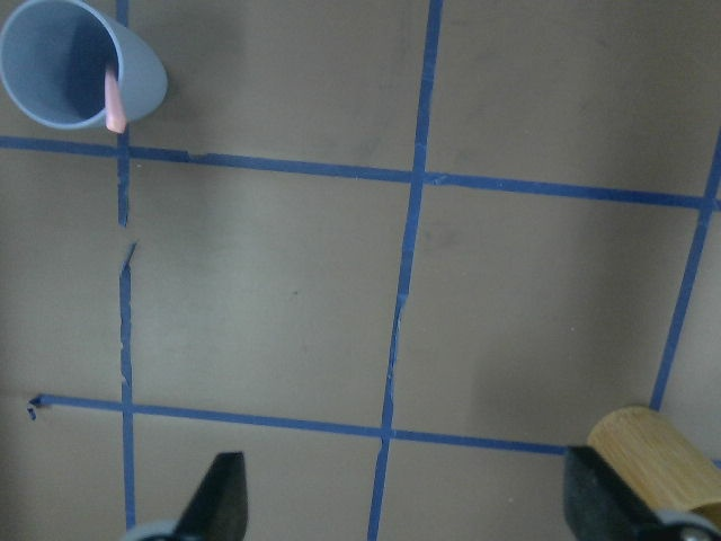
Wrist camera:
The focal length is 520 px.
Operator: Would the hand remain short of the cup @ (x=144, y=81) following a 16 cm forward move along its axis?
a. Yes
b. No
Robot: a
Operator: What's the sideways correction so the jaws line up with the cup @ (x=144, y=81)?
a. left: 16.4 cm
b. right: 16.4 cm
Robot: a
